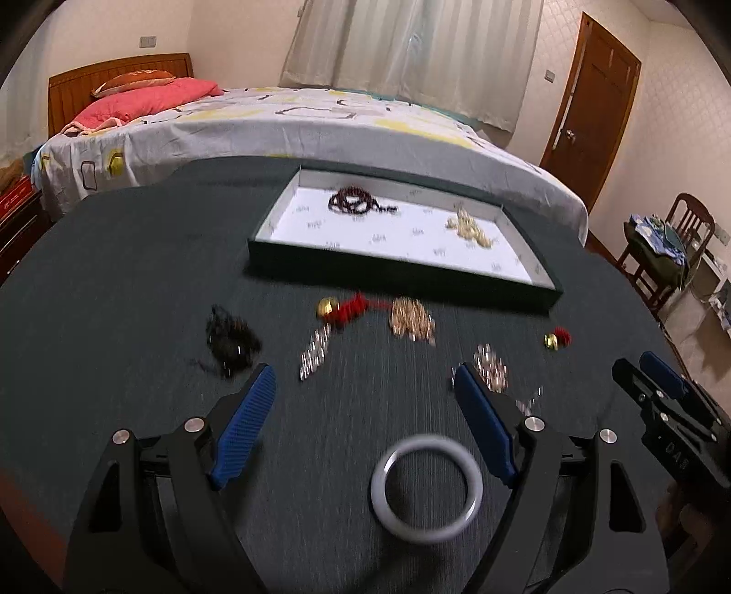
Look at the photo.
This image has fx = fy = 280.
Measure the straight-line distance from the surface at (322, 180) to the surface at (391, 292). Roughly is fine. Tell me briefly. The straight-line distance between the surface at (322, 180) and the surface at (391, 292) is 23 centimetres.
how far away is the surface at (322, 180) from the camera in this shot
Roughly is fine. Tell me briefly. Measured from the camera, the surface at (322, 180) is 39 centimetres away.
Is distance camera to the surface at (202, 370) smaller than 8 centimetres? True or false? False.
Guess how far the surface at (530, 353) is from the lens. Roughly is fine. Tell me briefly. The distance from the camera to the surface at (530, 353) is 23 centimetres.
